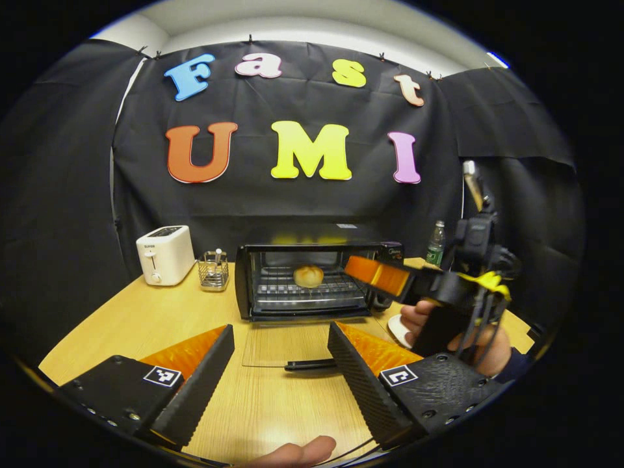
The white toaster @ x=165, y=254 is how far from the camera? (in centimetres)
42.7 cm
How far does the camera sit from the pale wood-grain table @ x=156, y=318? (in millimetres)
312 mm
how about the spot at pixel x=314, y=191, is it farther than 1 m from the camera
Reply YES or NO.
NO
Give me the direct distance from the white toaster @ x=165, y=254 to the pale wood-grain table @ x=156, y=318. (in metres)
0.193 m
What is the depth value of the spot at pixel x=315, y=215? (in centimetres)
78.4 cm
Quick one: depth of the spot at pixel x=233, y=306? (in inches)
16.4 in
